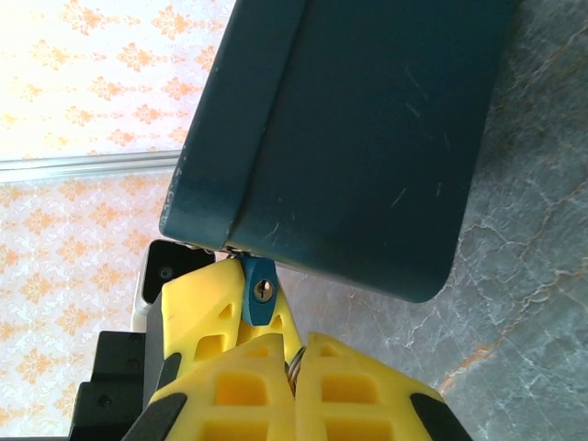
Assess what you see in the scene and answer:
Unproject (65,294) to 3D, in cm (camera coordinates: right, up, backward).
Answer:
(-45.3, -15.0, -69.5)

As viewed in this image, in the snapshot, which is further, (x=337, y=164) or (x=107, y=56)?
(x=107, y=56)

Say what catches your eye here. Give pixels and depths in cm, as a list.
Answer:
- key (297, 372): 7.1 cm
- padlock (260, 292): 13.2 cm

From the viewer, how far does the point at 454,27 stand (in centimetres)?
9.8

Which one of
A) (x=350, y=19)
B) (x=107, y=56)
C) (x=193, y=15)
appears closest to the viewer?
(x=350, y=19)

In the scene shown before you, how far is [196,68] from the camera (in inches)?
25.20

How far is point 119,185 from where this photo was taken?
2.661 ft

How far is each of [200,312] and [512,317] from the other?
0.388 ft

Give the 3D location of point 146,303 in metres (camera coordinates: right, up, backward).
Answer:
(-0.084, -0.048, -0.199)

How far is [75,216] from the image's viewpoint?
29.96 inches

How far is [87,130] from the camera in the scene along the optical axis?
720 millimetres

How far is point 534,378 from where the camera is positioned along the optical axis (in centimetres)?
13.2

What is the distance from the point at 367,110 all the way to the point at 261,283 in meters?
0.073

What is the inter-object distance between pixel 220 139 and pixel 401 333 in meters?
0.175

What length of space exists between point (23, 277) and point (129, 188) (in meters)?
0.264

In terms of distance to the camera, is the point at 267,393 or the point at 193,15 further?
the point at 193,15

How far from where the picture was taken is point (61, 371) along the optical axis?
0.643 metres

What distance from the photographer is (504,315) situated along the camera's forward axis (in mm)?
141
